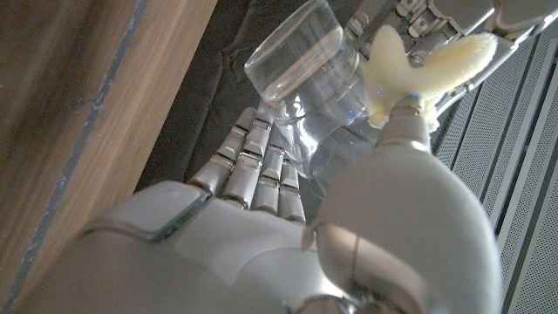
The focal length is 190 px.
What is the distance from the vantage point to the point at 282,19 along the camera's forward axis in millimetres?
508

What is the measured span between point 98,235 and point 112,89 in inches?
9.26

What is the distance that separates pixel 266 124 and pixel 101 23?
16.6cm

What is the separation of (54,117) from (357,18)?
27.5 cm

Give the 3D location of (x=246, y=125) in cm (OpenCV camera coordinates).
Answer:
(-2.6, -2.6, 13.9)

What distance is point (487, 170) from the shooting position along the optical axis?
1.016 m

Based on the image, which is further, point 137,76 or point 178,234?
point 137,76

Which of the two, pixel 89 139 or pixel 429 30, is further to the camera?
pixel 89 139

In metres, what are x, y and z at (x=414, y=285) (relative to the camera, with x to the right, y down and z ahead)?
(0.030, 0.026, 0.044)

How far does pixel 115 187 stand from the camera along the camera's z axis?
1.084ft

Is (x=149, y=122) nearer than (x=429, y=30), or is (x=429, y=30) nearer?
(x=429, y=30)

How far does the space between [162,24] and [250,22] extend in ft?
0.936

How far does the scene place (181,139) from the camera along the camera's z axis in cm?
45.8

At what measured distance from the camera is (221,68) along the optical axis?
0.473 m

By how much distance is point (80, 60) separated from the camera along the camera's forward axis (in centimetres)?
16.0

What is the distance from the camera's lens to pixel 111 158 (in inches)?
10.82

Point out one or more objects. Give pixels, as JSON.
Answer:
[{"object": "glass cup", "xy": [300, 64]}]

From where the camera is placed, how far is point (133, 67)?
0.238 meters
